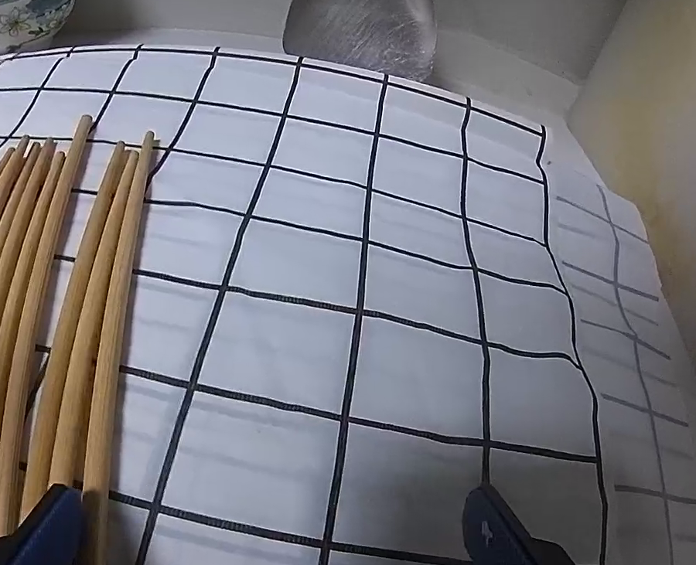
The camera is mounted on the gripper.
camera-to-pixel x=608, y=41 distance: 31.5 centimeters
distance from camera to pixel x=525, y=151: 25.2 centimeters
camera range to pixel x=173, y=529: 10.5 centimeters
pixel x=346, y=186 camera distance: 21.5 centimeters
